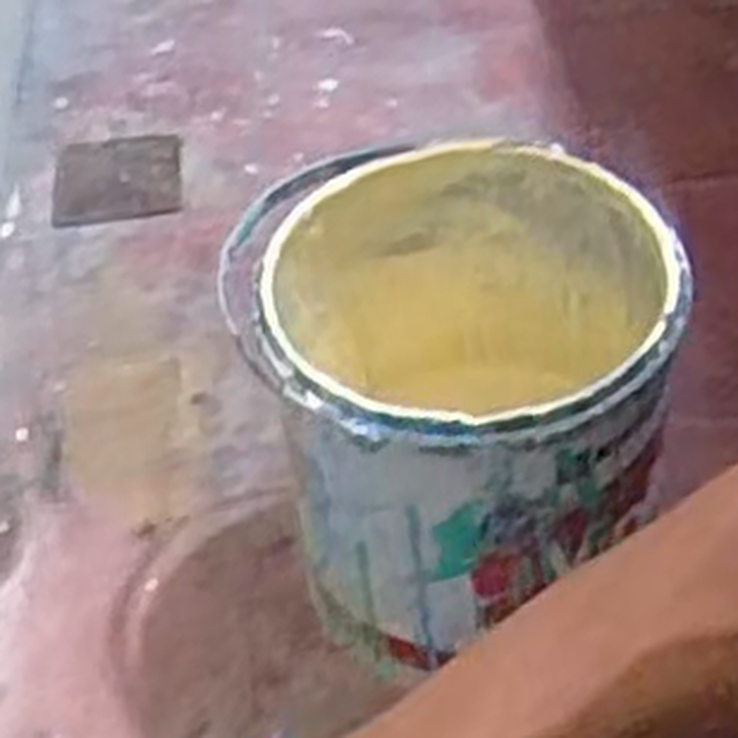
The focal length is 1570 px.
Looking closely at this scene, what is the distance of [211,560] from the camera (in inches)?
31.38

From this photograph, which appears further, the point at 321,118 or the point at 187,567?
the point at 321,118

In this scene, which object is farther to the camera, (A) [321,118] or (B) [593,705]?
(A) [321,118]

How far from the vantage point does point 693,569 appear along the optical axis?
0.451 meters

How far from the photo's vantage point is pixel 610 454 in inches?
24.79

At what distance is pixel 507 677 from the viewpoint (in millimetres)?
455

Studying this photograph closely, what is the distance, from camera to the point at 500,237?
29.12 inches

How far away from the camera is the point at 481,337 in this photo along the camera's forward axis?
0.776 m

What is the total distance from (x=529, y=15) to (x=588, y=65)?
0.061m

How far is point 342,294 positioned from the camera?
740mm

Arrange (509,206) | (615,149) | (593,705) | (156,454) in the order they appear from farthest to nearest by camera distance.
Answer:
(615,149) → (156,454) → (509,206) → (593,705)

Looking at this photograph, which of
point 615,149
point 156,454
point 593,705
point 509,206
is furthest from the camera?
point 615,149

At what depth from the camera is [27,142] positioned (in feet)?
3.400

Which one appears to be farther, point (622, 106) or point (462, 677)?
point (622, 106)

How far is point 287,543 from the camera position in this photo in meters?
0.800

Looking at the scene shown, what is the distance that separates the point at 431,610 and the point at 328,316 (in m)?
0.150

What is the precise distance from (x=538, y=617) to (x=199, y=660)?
0.328m

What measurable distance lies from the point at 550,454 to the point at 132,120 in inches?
21.00

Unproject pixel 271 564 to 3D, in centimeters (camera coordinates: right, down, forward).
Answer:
(-4.9, 9.9, 79.2)

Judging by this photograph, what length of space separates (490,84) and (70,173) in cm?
28.4

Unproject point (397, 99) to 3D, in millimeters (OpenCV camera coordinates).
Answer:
(19, -179, 1042)

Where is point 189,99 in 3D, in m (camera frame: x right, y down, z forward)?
(-0.120, -0.182, 1.066)

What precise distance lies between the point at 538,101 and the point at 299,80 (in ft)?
0.529
